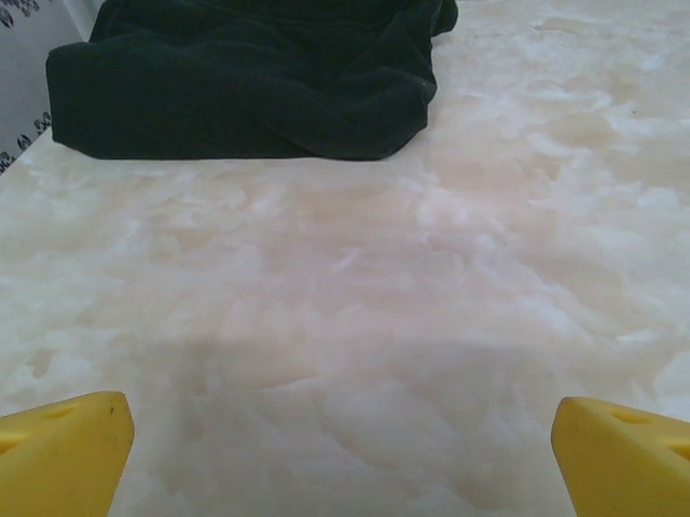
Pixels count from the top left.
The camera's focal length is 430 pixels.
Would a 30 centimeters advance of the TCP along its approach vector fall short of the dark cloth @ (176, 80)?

No

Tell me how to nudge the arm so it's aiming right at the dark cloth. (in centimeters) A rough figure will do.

left: 9; up: 6

